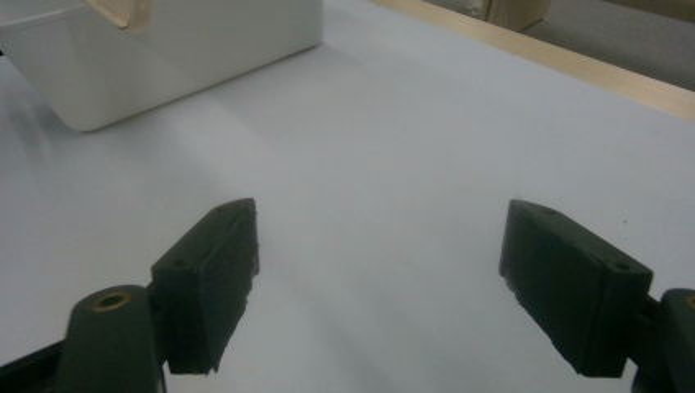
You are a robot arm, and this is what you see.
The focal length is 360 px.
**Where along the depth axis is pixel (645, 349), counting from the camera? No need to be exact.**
About 6cm.

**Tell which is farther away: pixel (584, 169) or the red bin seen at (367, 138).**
Can't see any red bin.

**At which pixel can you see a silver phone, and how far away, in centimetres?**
Not visible.

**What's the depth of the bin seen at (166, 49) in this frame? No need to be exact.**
About 30cm.

